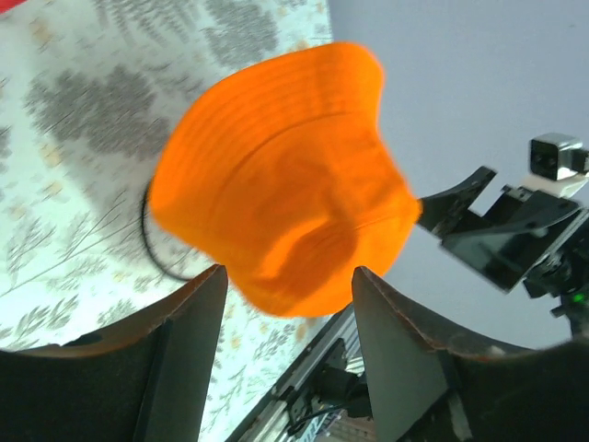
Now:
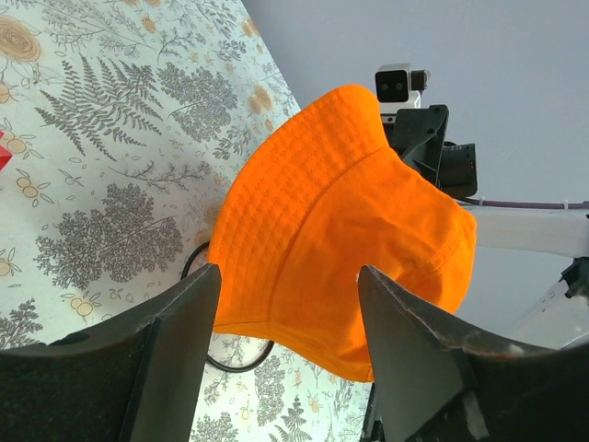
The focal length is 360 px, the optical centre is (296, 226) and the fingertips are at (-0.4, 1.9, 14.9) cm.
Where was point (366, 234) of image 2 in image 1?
[310, 176]
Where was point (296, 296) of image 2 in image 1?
[234, 212]
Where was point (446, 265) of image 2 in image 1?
[367, 229]
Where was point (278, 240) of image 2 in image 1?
[233, 154]
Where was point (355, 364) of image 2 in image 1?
[262, 291]
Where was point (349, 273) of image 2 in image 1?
[281, 204]
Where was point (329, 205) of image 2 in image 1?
[290, 141]
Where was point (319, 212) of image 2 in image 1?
[278, 143]
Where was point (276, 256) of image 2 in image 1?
[227, 168]
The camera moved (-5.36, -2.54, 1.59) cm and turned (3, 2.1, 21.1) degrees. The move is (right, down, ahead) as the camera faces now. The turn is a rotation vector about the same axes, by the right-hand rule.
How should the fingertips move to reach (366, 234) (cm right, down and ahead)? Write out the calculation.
In image 1: (310, 176)
Lens distortion: small
Corrected for the turn = (310, 176) rotated by (-3, -2.1, -21.1) degrees = (282, 195)
Parallax in x = 282 - 366 = -84 px
Pixels from centre = 282 - 296 = -14 px
Depth = (focal length × move right - pixels from centre × move ahead) / parallax = (360 × (-5.36) - (-14) × 1.59) / (-84) = (-1929.6 - (-22.26)) / (-84) = -1907.34 / (-84) = 22.7 cm
Right of the camera = (x - centre x) × depth / focal length = (366 - 296) × 22.7 / 360 = 4.4 cm
Down from the camera = (y - centre y) × depth / focal length = (234 - 226) × 22.7 / 360 = 0.5 cm
Offset = (right, down, depth) - fingertips = (4.4, 0.5, 22.7) - (-0.4, 1.9, 14.9) = (4.8, -1.4, 7.8) cm
Between the fingers? no
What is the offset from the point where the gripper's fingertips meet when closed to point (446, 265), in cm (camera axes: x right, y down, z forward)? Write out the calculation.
In image 1: (367, 229)
Lens distortion: small
Corrected for the turn = (367, 229) rotated by (-3, -2.1, -21.1) degrees = (353, 224)
Parallax in x = 353 - 446 = -93 px
Pixels from centre = 353 - 296 = 57 px
Depth = (focal length × move right - pixels from centre × move ahead) / parallax = (360 × (-5.36) - 57 × 1.59) / (-93) = (-1929.6 - 90.63) / (-93) = -2020.23 / (-93) = 21.7 cm
Right of the camera = (x - centre x) × depth / focal length = (446 - 296) × 21.7 / 360 = 9.0 cm
Down from the camera = (y - centre y) × depth / focal length = (265 - 226) × 21.7 / 360 = 2.4 cm
Offset = (right, down, depth) - fingertips = (9.0, 2.4, 21.7) - (-0.4, 1.9, 14.9) = (9.4, 0.5, 6.8) cm
Between the fingers? no
